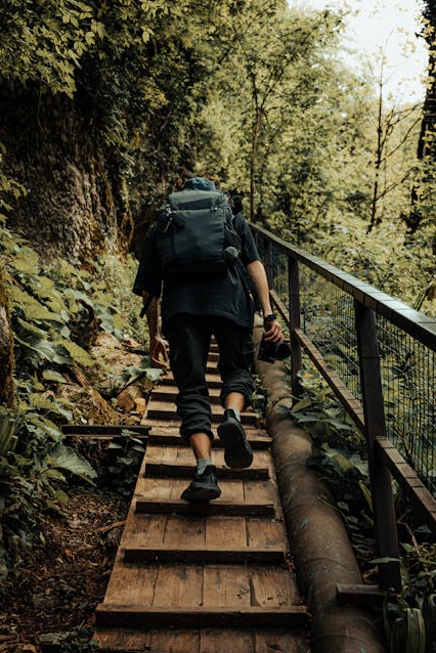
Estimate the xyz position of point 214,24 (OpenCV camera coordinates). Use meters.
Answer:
(-0.06, -4.90, 9.13)

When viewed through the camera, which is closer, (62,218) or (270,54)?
(62,218)

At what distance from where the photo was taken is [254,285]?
350cm

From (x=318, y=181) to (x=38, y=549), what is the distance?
12.4m

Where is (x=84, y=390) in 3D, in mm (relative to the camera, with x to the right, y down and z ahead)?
(-1123, 538, 4747)

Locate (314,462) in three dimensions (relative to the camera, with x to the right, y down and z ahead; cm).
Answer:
(57, 81, 335)

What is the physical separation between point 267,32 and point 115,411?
10957 mm

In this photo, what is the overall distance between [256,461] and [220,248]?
4.98ft

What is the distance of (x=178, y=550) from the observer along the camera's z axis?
9.15ft

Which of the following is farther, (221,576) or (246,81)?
(246,81)

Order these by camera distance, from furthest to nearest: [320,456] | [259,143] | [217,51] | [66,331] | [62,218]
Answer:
[259,143] → [217,51] → [62,218] → [66,331] → [320,456]

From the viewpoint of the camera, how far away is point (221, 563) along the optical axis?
2803mm

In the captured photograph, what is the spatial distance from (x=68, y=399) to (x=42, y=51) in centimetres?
277

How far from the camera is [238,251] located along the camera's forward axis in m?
3.30

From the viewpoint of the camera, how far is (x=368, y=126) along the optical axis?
17893 mm

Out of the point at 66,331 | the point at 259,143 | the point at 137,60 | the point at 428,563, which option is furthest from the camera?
the point at 259,143

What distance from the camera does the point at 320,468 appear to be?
3.34 m

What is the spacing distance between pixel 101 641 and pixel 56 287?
401 cm

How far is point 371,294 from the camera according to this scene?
242 centimetres

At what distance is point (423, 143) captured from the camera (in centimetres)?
1402

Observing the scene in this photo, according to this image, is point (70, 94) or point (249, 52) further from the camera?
point (249, 52)

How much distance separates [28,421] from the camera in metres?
3.37

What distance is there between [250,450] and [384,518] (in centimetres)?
90
